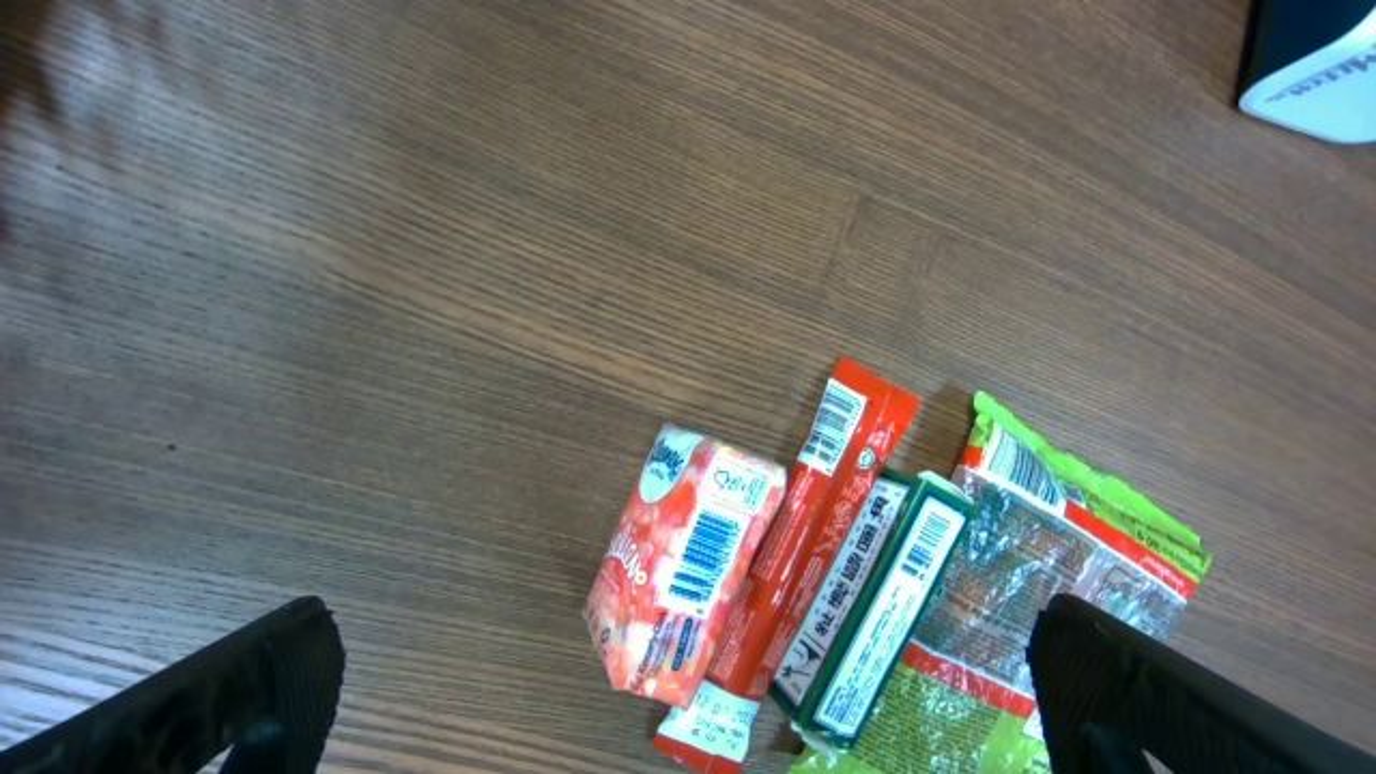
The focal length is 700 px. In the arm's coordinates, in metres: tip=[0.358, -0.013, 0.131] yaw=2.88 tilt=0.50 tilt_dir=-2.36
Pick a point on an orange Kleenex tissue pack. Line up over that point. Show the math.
Orange Kleenex tissue pack: at (678, 570)
Spot straight below the gripper: (572, 475)
Offset right in the picture ≈ 0.023 m
Offset up in the picture ≈ -0.019 m
Picture right, in the arm's axes = (cos(yaw), sin(yaw)) = (cos(2.88), sin(2.88)) = (-0.966, 0.259)
Picture up, in the arm's axes = (-sin(yaw), cos(yaw)) = (-0.259, -0.966)
Move = offset right · picture right + offset up · picture up = 0.023 · (-0.966, 0.259) + (-0.019) · (-0.259, -0.966) = (-0.017, 0.024) m
Goal = tip + move = (0.358, -0.013) + (-0.017, 0.024) = (0.341, 0.011) m
Length of the move = √((-0.017)² + 0.024²) = 0.029 m
Lined up to begin with (within 0.02 m)? 0.029 ≥ 0.02, so no
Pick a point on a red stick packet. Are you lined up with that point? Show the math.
Red stick packet: at (796, 562)
Spot straight below the gripper: (572, 475)
Offset right in the picture ≈ 0.078 m
Offset up in the picture ≈ -0.032 m
Picture right, in the arm's axes = (cos(yaw), sin(yaw)) = (cos(2.88), sin(2.88)) = (-0.966, 0.259)
Picture up, in the arm's axes = (-sin(yaw), cos(yaw)) = (-0.259, -0.966)
Move = offset right · picture right + offset up · picture up = 0.078 · (-0.966, 0.259) + (-0.032) · (-0.259, -0.966) = (-0.067, 0.051) m
Goal = tip + move = (0.358, -0.013) + (-0.067, 0.051) = (0.291, 0.038) m
Length of the move = √((-0.067)² + 0.051²) = 0.084 m
Lined up (within 0.02 m)? 0.084 ≥ 0.02, so no
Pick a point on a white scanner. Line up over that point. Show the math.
White scanner: at (1314, 78)
Spot straight below the gripper: (572, 475)
Offset right in the picture ≈ 0.286 m
Offset up in the picture ≈ 0.154 m
Picture right, in the arm's axes = (cos(yaw), sin(yaw)) = (cos(2.88), sin(2.88)) = (-0.966, 0.259)
Picture up, in the arm's axes = (-sin(yaw), cos(yaw)) = (-0.259, -0.966)
Move = offset right · picture right + offset up · picture up = 0.286 · (-0.966, 0.259) + 0.154 · (-0.259, -0.966) = (-0.316, -0.075) m
Goal = tip + move = (0.358, -0.013) + (-0.316, -0.075) = (0.042, -0.088) m
Length of the move = √((-0.316)² + (-0.075)²) = 0.325 m
Lined up to begin with (within 0.02 m)? 0.325 ≥ 0.02, so no
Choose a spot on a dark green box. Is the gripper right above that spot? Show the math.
Dark green box: at (873, 603)
Spot straight below the gripper: (572, 475)
Offset right in the picture ≈ 0.095 m
Offset up in the picture ≈ -0.040 m
Picture right, in the arm's axes = (cos(yaw), sin(yaw)) = (cos(2.88), sin(2.88)) = (-0.966, 0.259)
Picture up, in the arm's axes = (-sin(yaw), cos(yaw)) = (-0.259, -0.966)
Move = offset right · picture right + offset up · picture up = 0.095 · (-0.966, 0.259) + (-0.040) · (-0.259, -0.966) = (-0.081, 0.063) m
Goal = tip + move = (0.358, -0.013) + (-0.081, 0.063) = (0.277, 0.050) m
Length of the move = √((-0.081)² + 0.063²) = 0.103 m
Lined up (within 0.02 m)? 0.103 ≥ 0.02, so no
